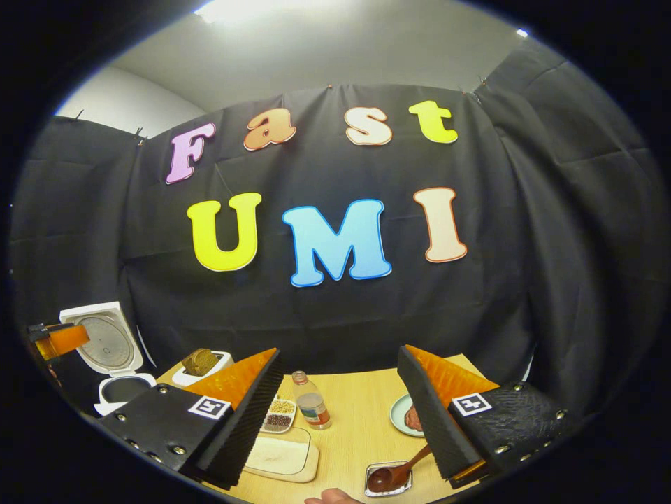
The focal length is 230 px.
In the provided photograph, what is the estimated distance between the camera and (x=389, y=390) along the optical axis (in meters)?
0.532

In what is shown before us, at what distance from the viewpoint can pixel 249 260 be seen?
0.790 metres

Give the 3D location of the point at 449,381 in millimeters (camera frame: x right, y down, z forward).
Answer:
(56, 72, 83)

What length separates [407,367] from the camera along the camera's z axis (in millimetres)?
116

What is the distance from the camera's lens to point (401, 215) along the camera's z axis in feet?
2.594

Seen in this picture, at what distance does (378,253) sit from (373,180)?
314 millimetres

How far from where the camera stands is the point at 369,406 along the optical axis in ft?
1.547

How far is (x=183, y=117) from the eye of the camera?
78.1 centimetres

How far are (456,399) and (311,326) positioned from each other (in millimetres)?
767

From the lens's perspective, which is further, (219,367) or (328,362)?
(328,362)

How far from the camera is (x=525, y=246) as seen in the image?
0.684 m

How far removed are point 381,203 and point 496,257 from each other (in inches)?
21.10

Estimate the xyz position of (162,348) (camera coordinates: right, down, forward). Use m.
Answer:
(-0.820, 0.508, 0.724)

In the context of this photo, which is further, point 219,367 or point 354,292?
point 354,292

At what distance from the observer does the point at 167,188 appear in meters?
0.766

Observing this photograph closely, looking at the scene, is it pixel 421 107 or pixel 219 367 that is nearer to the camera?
pixel 219 367

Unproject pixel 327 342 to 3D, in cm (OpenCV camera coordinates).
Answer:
(-3.1, 37.9, 77.1)

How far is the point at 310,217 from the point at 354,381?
0.661 metres

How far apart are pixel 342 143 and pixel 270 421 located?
3.655 feet

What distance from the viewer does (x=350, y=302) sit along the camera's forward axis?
778mm

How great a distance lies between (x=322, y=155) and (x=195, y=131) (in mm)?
682
